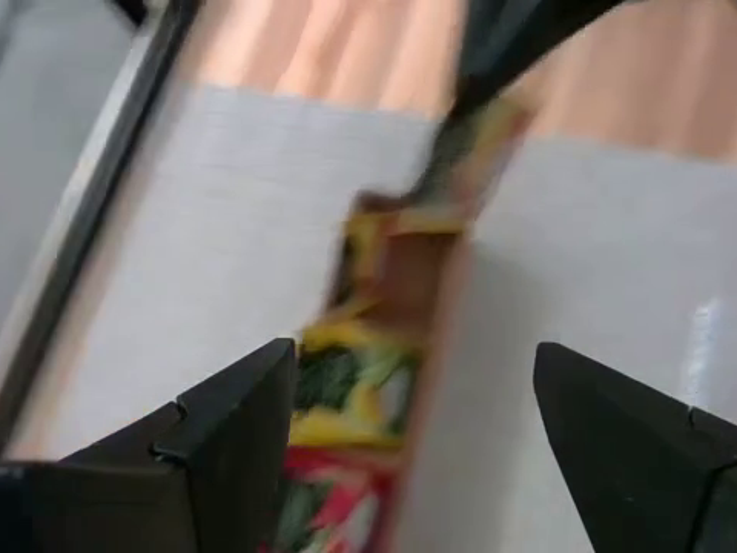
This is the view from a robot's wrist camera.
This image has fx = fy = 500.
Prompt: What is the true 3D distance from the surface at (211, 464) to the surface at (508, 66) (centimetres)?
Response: 16.2 cm.

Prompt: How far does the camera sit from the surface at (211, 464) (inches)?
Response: 2.5 in.

